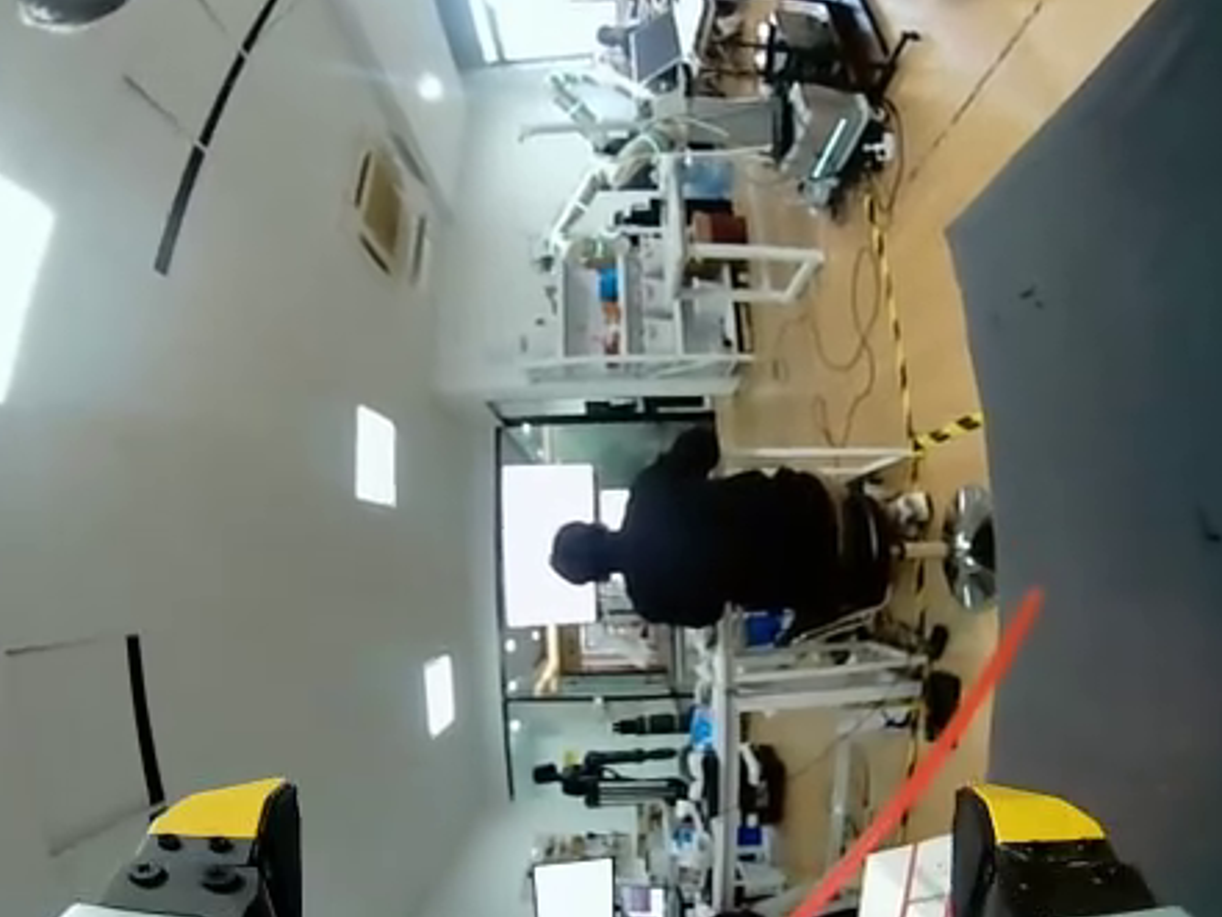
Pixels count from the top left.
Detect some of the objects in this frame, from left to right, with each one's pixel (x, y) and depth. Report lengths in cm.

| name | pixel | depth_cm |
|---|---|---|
| black tripod | [597, 779] | 377.7 |
| computer monitor | [652, 45] | 153.8 |
| white workbench | [652, 344] | 428.1 |
| office chair | [865, 566] | 141.0 |
| white workbench | [874, 677] | 187.8 |
| round metal stool base | [968, 566] | 148.0 |

